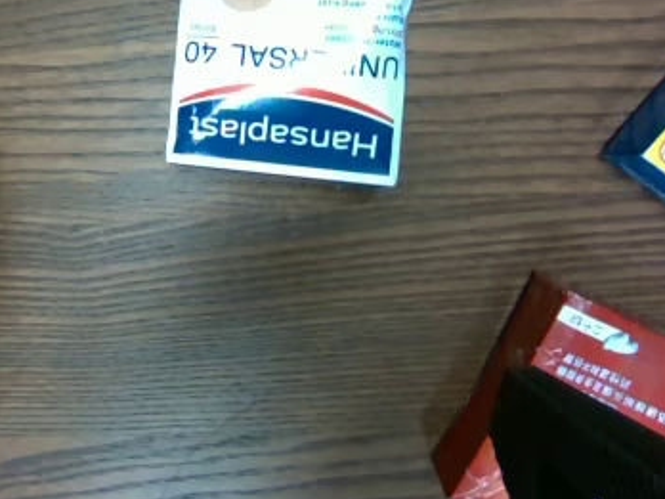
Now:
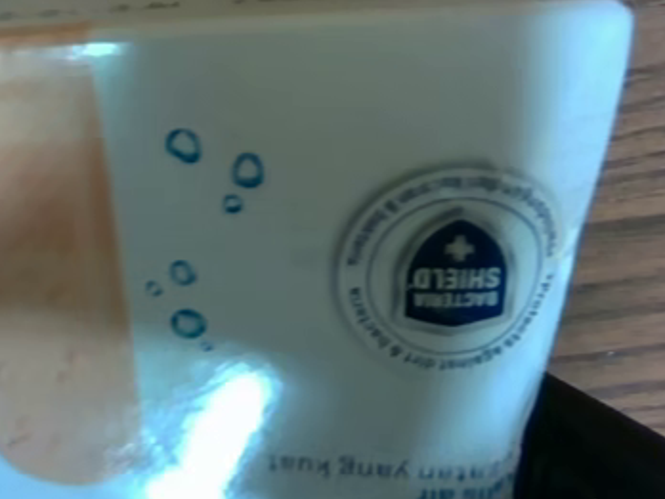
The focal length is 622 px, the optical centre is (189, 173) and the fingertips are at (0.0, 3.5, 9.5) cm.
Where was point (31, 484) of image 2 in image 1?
[230, 11]
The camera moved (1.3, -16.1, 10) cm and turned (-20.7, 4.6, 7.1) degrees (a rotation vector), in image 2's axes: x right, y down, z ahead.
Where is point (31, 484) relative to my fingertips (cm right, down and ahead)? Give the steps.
In image 1: (230, 11)
Lens distortion: small
Without the rotation = (230, 11) rotated by (20.7, -4.6, -7.1) degrees = (143, -268)
Disparity in y = -268 - 484 = -752 px
Pixels from centre = -268 - 173 = -441 px
Depth = (focal length · move down - pixels from centre · move ahead) / disparity = (622 · (-16.1) - (-441) · 10) / (-752) = (-10014.2 - (-4410)) / (-752) = -5604.2 / (-752) = 7.5 cm
Right of the camera = (x - centre x) · depth / focal length = (31 - 189) · 7.5 / 622 = -1.9 cm
Down from the camera = (y - centre y) · depth / focal length = (484 - 173) · 7.5 / 622 = 3.8 cm
Offset = (right, down, depth) - fingertips = (-1.9, 3.8, 7.5) - (0.0, 3.5, 9.5) = (-1.9, 0.3, -2.0) cm
Between the fingers? yes
